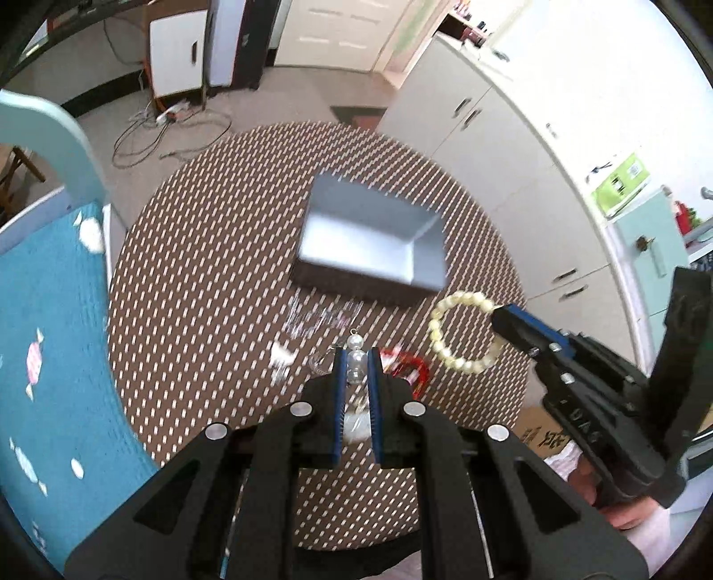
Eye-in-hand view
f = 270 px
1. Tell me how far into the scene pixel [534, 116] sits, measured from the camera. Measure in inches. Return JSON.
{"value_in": 24.6}
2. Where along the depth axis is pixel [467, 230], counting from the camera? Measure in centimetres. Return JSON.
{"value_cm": 34.3}
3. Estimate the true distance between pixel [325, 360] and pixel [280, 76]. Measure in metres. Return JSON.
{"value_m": 1.979}
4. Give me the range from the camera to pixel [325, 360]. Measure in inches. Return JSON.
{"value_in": 9.0}
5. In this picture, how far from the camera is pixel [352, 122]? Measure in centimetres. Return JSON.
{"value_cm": 144.6}
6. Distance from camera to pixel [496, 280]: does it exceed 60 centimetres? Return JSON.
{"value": false}
